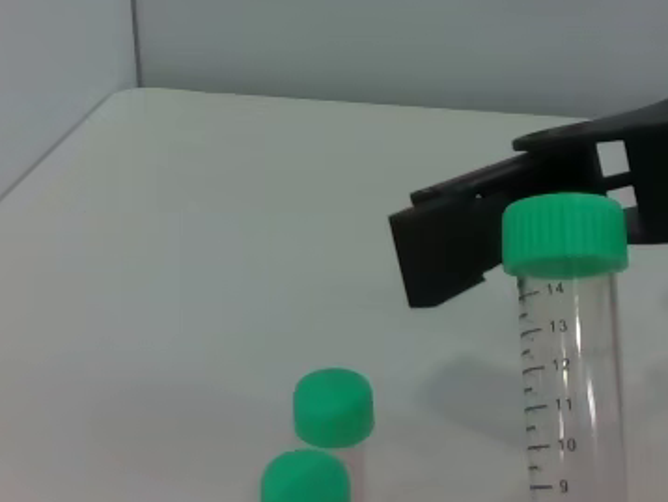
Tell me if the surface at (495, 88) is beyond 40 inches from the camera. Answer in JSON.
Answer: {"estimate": false}
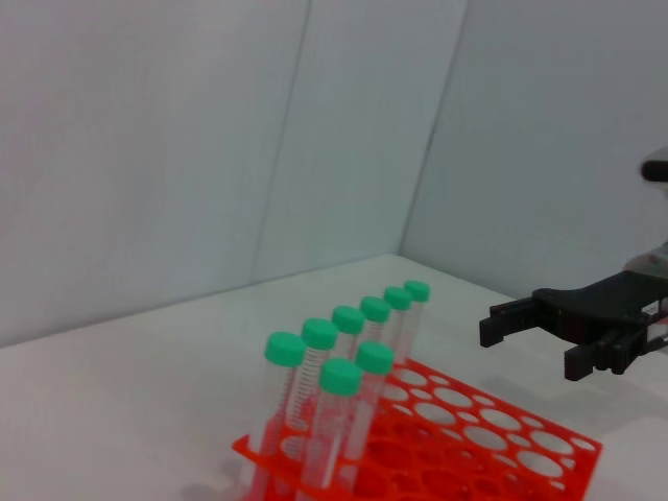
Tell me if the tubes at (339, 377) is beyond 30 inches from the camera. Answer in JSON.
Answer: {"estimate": false}
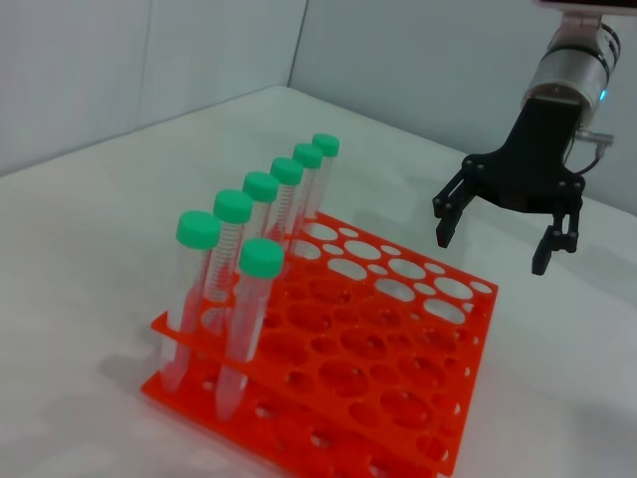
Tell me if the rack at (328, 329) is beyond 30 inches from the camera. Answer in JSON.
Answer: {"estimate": false}
